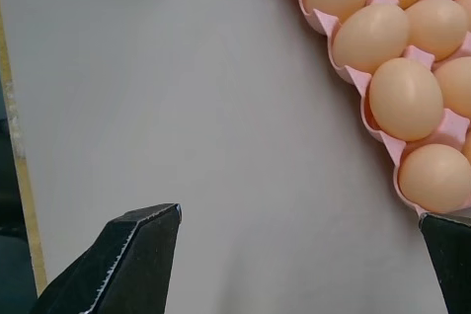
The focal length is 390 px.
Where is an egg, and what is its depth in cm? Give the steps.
Position in the image: (405, 95)
Edges: (392, 59), (418, 138)
Apparent span = √((418 - 392)² + (138 - 59)²) = 83 px
Actual span ≈ 4.7 cm
Distance from the camera = focal length · actual span / apparent span = 390 · 4.7 / 83 = 22.1 cm
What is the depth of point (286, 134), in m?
0.248
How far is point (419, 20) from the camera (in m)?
0.241
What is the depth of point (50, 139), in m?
0.226
